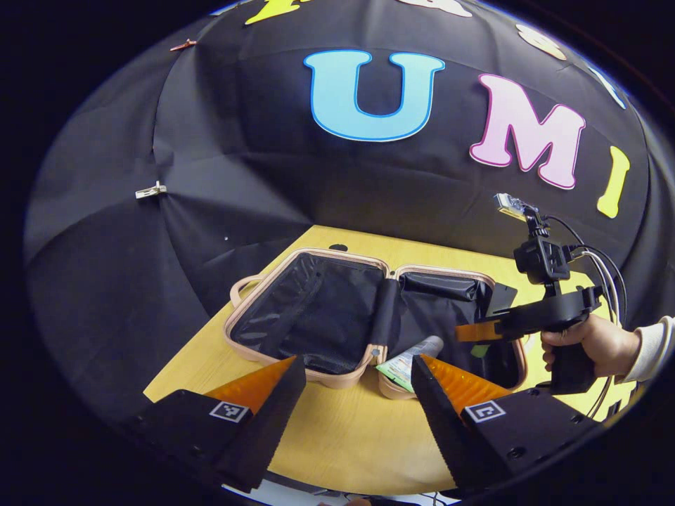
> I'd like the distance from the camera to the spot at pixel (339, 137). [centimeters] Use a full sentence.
The spot at pixel (339, 137) appears at a camera distance of 48.5 centimeters.
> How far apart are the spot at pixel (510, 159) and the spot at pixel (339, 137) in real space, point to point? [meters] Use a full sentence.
Measured point to point, the spot at pixel (510, 159) and the spot at pixel (339, 137) are 0.439 meters apart.
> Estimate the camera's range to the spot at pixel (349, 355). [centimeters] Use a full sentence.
The spot at pixel (349, 355) appears at a camera distance of 29.1 centimeters.
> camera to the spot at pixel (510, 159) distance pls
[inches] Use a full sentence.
In camera coordinates, the spot at pixel (510, 159) has a depth of 15.5 inches.
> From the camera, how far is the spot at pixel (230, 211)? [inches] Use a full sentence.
The camera sees the spot at pixel (230, 211) at a depth of 25.9 inches.
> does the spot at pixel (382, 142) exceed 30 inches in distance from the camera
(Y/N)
N.
